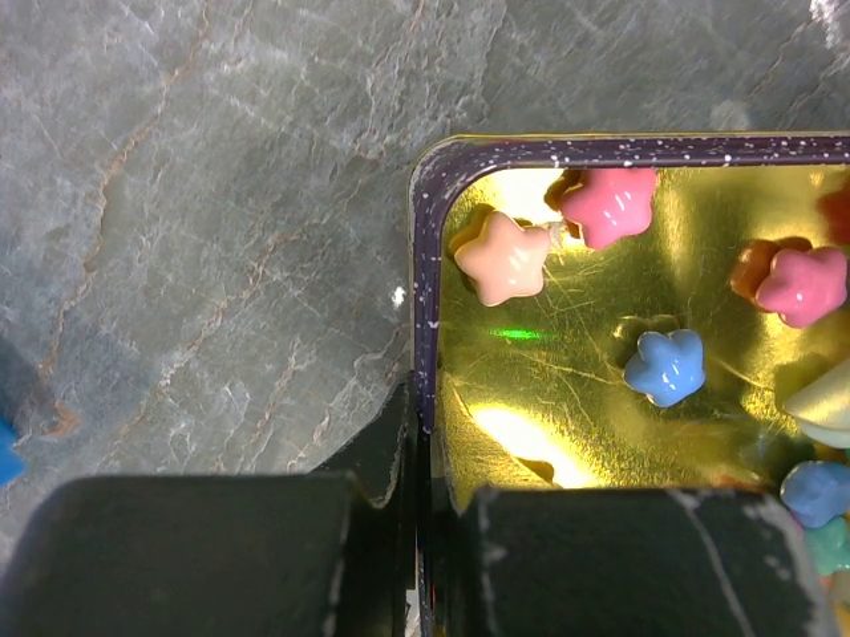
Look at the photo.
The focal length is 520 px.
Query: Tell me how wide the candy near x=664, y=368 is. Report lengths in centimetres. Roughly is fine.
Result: It measures about 2 cm.
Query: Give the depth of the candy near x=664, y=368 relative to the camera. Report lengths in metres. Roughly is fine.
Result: The candy near x=664, y=368 sits about 0.15 m away.
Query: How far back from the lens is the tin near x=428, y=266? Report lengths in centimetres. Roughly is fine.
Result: Somewhere near 10 cm.
